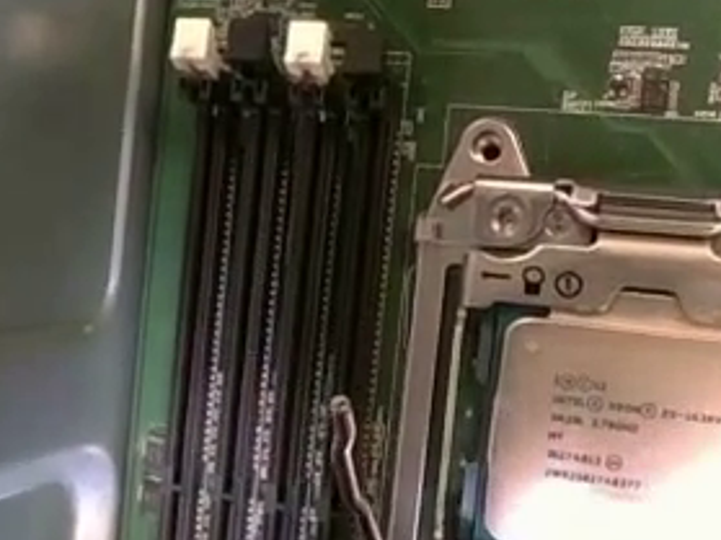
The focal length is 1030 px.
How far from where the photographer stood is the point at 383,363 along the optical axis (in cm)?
18.0

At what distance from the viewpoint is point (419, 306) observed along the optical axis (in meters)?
0.177

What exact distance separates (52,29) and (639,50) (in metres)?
0.095

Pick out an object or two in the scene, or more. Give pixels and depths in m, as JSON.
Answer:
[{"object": "cpu", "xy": [637, 453], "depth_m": 0.164}]

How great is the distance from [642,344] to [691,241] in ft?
0.059

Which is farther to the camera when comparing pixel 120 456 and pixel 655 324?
pixel 120 456

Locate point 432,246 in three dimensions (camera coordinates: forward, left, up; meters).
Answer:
(0.177, -0.012, 0.004)

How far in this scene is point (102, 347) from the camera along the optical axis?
7.28 inches

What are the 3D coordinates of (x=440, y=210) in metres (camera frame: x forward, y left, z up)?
(0.177, -0.013, 0.010)

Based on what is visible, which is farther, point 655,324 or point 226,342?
point 226,342

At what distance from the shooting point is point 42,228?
0.163m

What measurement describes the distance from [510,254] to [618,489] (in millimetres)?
42

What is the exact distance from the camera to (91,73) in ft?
0.568

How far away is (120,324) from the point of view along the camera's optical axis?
188 millimetres

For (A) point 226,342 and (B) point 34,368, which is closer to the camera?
(B) point 34,368

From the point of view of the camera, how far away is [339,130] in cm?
18.0

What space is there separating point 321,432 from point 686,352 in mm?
63

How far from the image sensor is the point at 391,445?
0.180 meters
